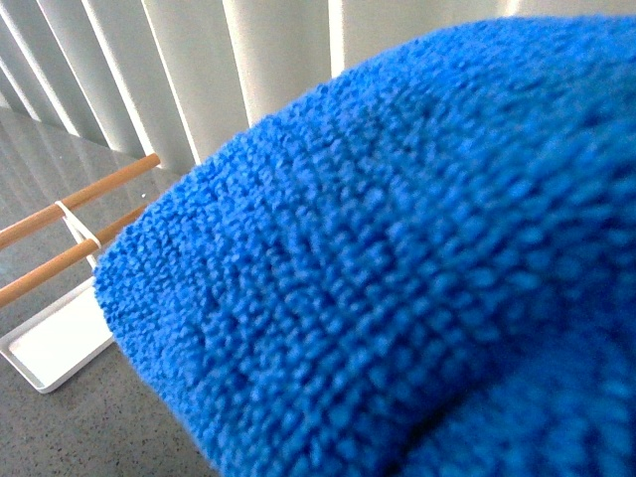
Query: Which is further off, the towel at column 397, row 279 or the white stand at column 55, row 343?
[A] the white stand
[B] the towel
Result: A
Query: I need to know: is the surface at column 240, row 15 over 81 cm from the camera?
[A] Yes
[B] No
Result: B
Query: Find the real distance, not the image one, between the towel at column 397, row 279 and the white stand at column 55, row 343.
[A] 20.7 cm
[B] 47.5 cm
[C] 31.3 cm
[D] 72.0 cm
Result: B
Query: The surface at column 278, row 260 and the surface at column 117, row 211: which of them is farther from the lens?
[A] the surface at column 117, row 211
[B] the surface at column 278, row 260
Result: A
